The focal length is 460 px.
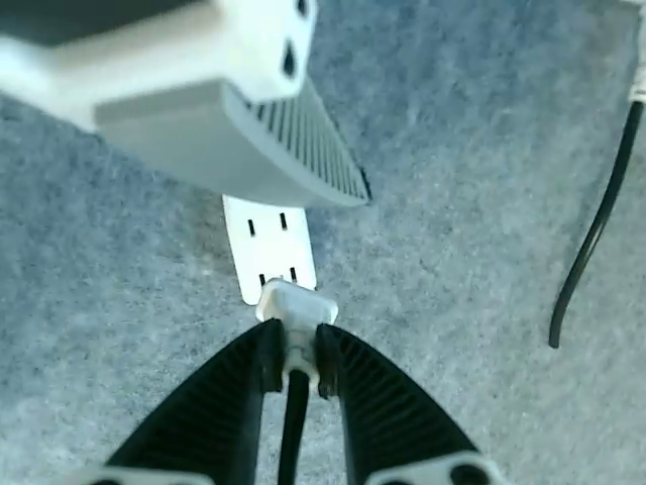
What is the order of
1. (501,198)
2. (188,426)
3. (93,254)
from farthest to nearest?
(501,198), (93,254), (188,426)

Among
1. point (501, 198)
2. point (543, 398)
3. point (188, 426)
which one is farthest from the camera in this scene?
point (543, 398)

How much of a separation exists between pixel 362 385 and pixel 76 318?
0.489 ft

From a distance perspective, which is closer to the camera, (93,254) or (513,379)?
(93,254)

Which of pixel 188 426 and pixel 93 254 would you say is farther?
pixel 93 254

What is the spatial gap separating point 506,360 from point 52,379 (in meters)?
0.27

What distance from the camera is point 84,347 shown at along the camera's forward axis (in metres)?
0.20

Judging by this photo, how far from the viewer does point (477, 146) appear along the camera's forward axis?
242mm

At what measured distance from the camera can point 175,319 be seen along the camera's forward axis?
0.696 ft

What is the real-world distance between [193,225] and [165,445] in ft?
0.42

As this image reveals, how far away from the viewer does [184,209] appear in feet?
0.65

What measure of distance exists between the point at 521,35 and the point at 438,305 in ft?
0.49

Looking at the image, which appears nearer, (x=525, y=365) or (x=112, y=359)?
(x=112, y=359)

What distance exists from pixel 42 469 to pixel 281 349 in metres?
0.17

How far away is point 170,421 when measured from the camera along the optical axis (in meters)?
0.09

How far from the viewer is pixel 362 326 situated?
0.833 ft

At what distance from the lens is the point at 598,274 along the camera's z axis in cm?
31.5

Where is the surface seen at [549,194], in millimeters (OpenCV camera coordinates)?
(137, -26, 274)

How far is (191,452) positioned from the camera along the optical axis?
0.270 ft

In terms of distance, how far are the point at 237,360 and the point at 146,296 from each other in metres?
0.11

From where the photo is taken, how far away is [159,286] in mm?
205

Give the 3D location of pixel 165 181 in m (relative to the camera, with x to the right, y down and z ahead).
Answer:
(-0.065, -0.024, 0.192)

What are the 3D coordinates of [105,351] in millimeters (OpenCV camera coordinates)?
(-96, 50, 206)
